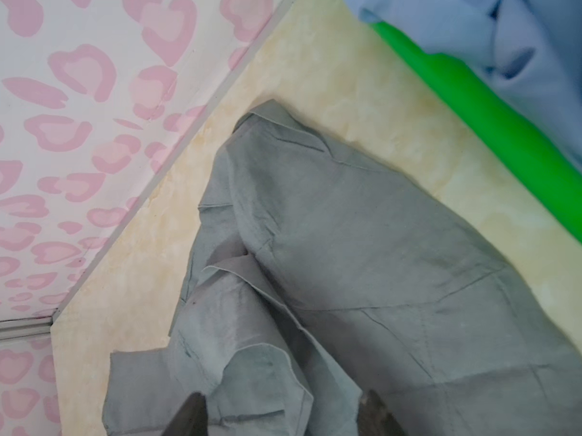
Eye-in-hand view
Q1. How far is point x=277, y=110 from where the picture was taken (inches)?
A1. 12.7 inches

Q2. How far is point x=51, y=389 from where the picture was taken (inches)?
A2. 27.2 inches

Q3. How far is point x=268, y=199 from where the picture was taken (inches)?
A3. 12.8 inches

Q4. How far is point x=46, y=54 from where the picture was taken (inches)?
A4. 12.1 inches

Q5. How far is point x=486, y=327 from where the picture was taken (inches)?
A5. 8.2 inches

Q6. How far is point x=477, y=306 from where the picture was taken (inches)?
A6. 8.3 inches

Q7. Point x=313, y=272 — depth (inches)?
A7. 11.4 inches

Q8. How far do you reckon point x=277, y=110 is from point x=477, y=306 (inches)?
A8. 9.1 inches

